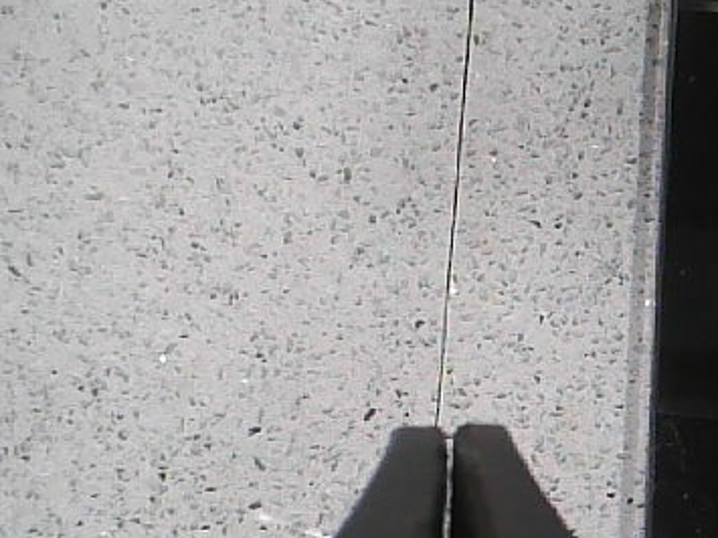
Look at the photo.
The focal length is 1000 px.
Operator: Length of the straight line joining the surface at (x=389, y=466) and the surface at (x=166, y=189)?
Robot: 19.5 cm
Operator: For this image, is the surface at (x=342, y=265) less than 60 cm away from the camera? Return a boolean.
Robot: true
Operator: Measure how far the surface at (x=87, y=447) and the surface at (x=539, y=290) are from each other.
Robot: 12.8 cm
Operator: Is the surface at (x=87, y=447) further away from the camera than the surface at (x=389, y=466)? Return a boolean.
Robot: true
Operator: Please estimate how far the surface at (x=15, y=363) lies from the surface at (x=142, y=443).
Robot: 4.1 cm
Operator: What is the distance between the camera and the surface at (x=539, y=290)?
Robot: 27.6 cm
Operator: What's the range from the camera to the surface at (x=15, y=363)?
Robot: 27.9 cm
